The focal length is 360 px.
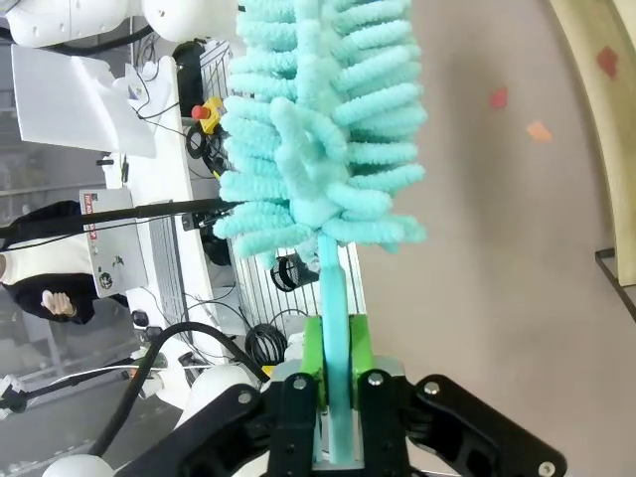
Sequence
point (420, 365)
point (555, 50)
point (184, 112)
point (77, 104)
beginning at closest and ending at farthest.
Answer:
point (555, 50)
point (420, 365)
point (77, 104)
point (184, 112)

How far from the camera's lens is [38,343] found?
1922mm

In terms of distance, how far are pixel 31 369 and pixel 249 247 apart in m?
2.782

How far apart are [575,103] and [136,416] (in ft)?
9.975

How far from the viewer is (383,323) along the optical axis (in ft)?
1.986

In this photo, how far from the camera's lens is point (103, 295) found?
97.2 centimetres

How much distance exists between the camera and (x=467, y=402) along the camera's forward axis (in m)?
0.090

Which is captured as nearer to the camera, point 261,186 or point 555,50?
point 261,186

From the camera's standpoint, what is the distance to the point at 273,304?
0.930 meters

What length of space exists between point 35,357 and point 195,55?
2.272 metres

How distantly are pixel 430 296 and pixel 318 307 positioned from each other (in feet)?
1.168

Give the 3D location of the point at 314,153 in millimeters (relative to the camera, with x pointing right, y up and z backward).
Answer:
(-1, 28, -107)

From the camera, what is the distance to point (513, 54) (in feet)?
1.329

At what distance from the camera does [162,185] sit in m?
1.002

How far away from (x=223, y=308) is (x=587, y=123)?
0.946m

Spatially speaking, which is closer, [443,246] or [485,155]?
[485,155]

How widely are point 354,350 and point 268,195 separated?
0.062 m

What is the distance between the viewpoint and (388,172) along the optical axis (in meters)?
0.120

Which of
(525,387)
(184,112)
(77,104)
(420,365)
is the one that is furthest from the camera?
(184,112)

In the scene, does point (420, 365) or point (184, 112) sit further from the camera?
point (184, 112)

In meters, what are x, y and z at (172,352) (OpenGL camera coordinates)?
(-0.500, -0.362, -1.118)

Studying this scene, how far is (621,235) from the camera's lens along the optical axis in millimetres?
250

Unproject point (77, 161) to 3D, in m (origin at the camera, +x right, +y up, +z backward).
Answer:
(-1.853, 0.652, -2.253)
